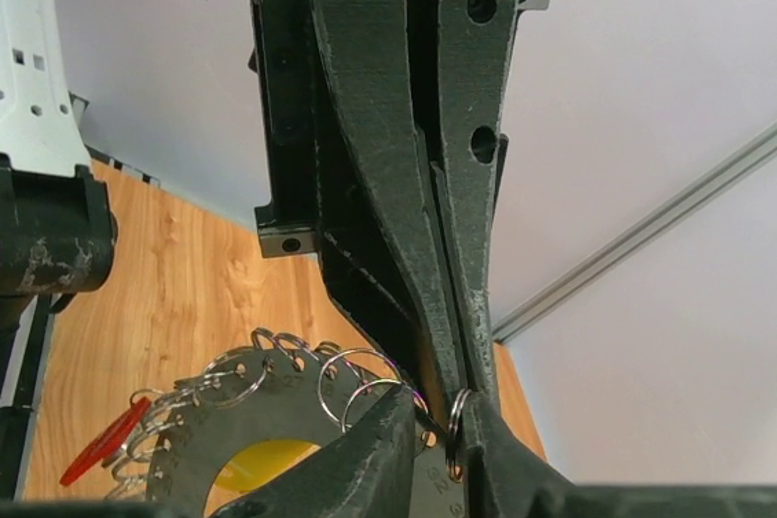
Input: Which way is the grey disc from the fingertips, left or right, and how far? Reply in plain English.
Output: For the grey disc: 4.5 cm to the left.
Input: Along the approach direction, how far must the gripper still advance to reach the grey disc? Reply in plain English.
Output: That'd be 0.6 cm.
